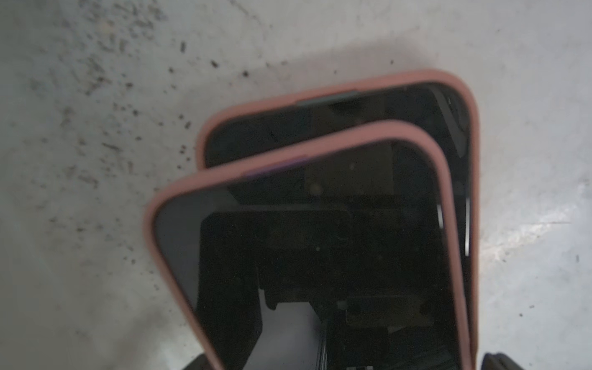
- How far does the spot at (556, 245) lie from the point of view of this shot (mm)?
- The spot at (556, 245) sits 78 millimetres from the camera.
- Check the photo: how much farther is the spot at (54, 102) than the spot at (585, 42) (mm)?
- The distance from the camera to the spot at (54, 102) exceeds that to the spot at (585, 42) by 26 millimetres.
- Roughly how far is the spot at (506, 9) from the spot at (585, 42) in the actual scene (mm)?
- Straight-line distance, the spot at (506, 9) to the spot at (585, 42): 23 millimetres.
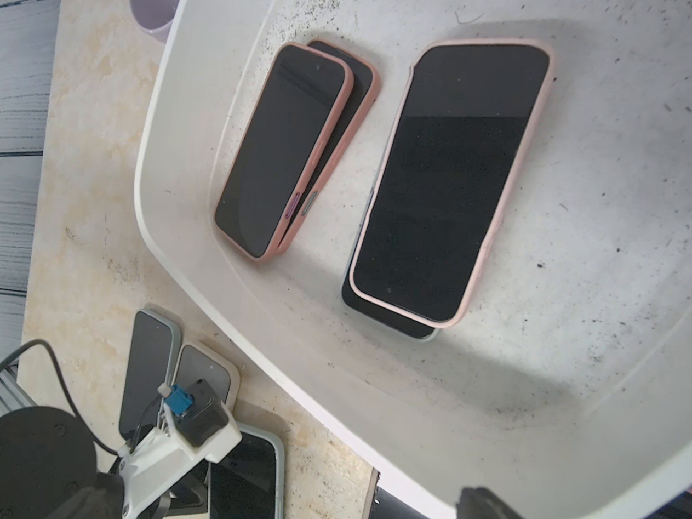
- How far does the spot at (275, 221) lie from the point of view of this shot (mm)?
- The spot at (275, 221) sits 291 millimetres from the camera.
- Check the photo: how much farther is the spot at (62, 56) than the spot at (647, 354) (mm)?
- The distance from the camera to the spot at (62, 56) exceeds that to the spot at (647, 354) by 304 millimetres.
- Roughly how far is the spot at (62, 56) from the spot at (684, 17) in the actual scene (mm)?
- Straight-line distance, the spot at (62, 56) to the spot at (684, 17): 679 millimetres.
